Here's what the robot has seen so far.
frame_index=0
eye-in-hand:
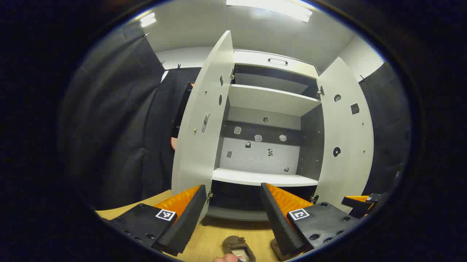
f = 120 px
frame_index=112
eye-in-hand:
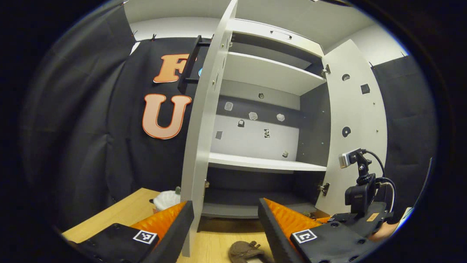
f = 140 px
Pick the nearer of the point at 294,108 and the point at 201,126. The point at 201,126 is nearer the lens.
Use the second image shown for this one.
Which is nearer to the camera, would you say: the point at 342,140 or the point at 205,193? The point at 342,140 is in front.
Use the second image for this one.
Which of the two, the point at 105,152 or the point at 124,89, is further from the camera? The point at 124,89, I'd say.
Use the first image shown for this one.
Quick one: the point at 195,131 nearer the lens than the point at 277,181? yes
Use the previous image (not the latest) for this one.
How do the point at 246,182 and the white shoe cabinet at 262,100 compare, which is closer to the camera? The point at 246,182 is in front.
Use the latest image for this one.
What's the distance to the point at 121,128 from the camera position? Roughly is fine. Somewhere near 33 in.
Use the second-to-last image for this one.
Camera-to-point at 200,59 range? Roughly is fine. Its depth is about 51 in.
